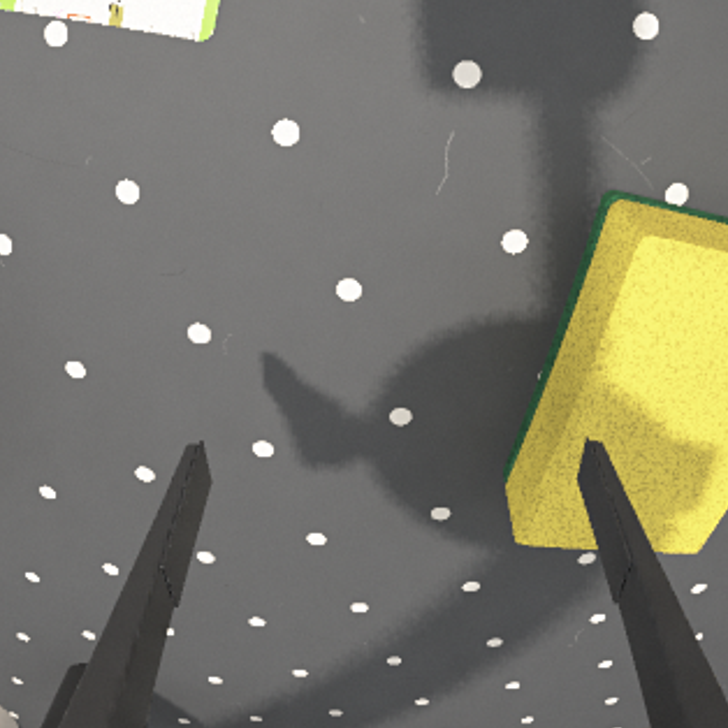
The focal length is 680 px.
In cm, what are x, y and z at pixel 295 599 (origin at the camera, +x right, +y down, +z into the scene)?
(-2.7, 9.5, 26.0)

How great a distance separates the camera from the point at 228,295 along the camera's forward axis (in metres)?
0.182

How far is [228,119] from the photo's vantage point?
0.503 ft

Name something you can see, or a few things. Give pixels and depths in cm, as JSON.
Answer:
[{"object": "sponge", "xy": [668, 369], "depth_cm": 15.3}]

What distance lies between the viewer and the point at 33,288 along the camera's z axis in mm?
183

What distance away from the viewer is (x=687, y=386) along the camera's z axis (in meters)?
0.156

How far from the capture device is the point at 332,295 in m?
0.180

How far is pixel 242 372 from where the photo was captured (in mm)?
196

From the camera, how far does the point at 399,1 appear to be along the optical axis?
0.446ft

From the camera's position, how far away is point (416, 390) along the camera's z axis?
19.8cm
